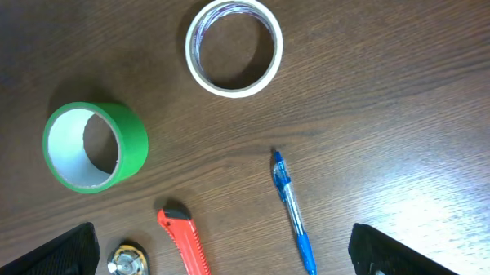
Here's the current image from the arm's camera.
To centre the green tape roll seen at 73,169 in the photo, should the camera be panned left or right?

Left.

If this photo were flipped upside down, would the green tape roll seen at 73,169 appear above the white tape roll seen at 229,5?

Yes.

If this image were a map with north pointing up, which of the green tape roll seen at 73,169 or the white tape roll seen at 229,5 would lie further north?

The white tape roll.

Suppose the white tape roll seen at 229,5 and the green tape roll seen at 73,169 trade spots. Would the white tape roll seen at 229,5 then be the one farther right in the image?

No.

